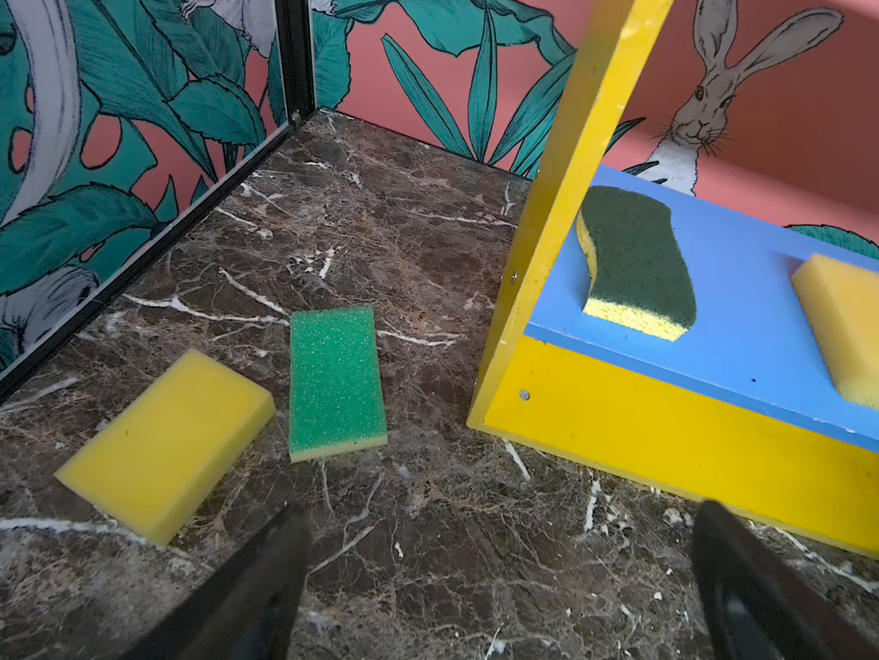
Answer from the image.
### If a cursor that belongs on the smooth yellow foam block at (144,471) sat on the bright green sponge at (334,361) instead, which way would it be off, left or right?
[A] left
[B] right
[B] right

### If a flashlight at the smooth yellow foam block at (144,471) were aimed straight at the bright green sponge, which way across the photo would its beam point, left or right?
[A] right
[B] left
[A] right

